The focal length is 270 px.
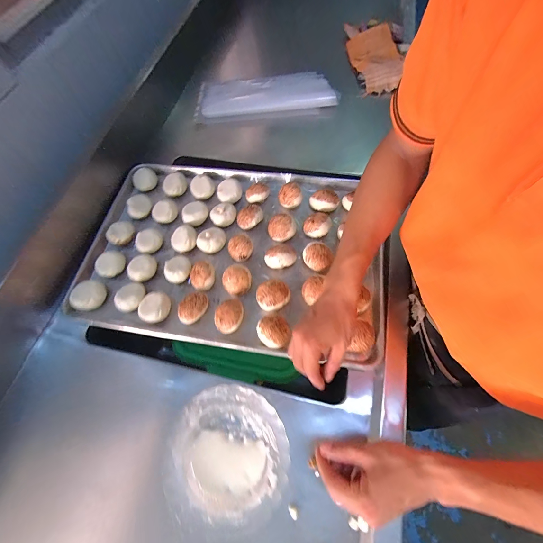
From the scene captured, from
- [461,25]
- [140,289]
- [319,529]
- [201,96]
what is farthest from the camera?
[201,96]

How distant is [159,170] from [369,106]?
2.111ft

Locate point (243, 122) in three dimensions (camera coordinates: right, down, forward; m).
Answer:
(-0.083, -0.441, 0.799)

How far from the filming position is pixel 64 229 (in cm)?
58.2

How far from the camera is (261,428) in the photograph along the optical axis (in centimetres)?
42.8

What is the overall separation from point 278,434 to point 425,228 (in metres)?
0.365

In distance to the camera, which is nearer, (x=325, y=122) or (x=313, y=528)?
(x=313, y=528)

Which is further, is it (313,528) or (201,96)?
(201,96)

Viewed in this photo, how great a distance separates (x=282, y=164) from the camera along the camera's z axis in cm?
83.3

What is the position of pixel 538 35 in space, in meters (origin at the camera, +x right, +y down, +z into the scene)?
(0.172, -0.153, 0.175)

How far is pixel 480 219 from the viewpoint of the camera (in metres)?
0.256

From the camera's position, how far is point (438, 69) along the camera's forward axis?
0.265m

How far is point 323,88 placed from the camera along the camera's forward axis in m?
0.805

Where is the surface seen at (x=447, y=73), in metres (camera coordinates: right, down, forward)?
(0.167, -0.187, 0.257)

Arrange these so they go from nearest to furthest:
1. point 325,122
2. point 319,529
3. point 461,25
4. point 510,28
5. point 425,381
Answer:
point 510,28
point 461,25
point 319,529
point 425,381
point 325,122

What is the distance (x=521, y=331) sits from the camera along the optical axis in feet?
0.804

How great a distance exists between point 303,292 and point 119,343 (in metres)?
0.356

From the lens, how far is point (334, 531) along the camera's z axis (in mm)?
379

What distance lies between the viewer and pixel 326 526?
38.1 centimetres

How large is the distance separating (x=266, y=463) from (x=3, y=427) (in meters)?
0.499

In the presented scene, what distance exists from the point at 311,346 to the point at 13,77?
719 millimetres

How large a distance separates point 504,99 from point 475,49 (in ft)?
0.173

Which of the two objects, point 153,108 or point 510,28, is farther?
point 153,108
